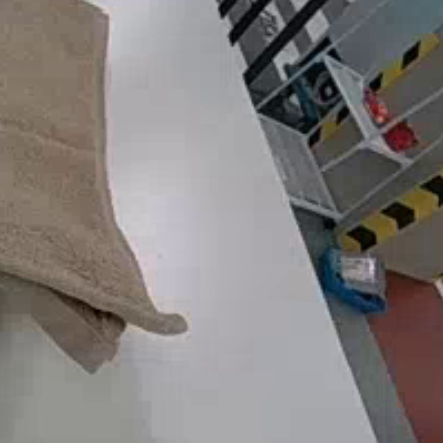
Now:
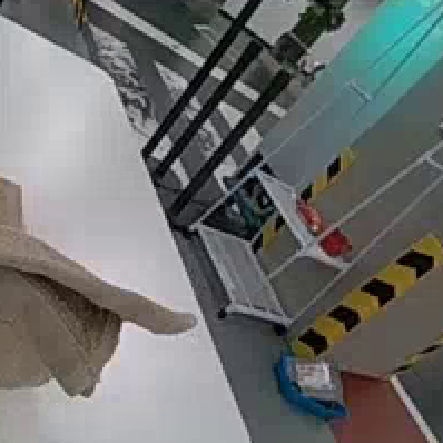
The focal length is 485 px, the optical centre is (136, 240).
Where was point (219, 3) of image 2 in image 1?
out of view
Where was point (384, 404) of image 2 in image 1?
[426, 305]
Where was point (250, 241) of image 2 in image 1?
[306, 134]
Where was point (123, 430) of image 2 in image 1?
[197, 234]
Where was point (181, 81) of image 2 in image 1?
out of view
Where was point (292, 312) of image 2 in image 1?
[343, 207]
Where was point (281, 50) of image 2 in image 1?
out of view
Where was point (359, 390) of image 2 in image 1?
[402, 290]
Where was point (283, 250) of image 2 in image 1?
[343, 142]
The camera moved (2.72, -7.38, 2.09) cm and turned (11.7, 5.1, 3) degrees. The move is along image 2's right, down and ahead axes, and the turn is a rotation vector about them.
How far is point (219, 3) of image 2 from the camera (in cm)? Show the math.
Match in image 1: out of view, so can't triangulate
Depth by eye ≈ 856.1 cm
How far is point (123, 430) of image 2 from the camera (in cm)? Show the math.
Match in image 1: (197, 234)
Lens distortion: small
With the camera's turn undone = (197, 234) rotated by (-11.7, -5.1, -3) degrees = (156, 332)
Disparity in y = 332 - 430 = -98 px
Pixels from centre = 332 - 240 = 92 px
Depth = (focal length * move down - pixels from centre * move ahead) / disparity = (485 * (-7.38) - 92 * 2.09) / (-98) = (-3579.3 - 192.28) / (-98) = -3771.58 / (-98) = 38.5 cm
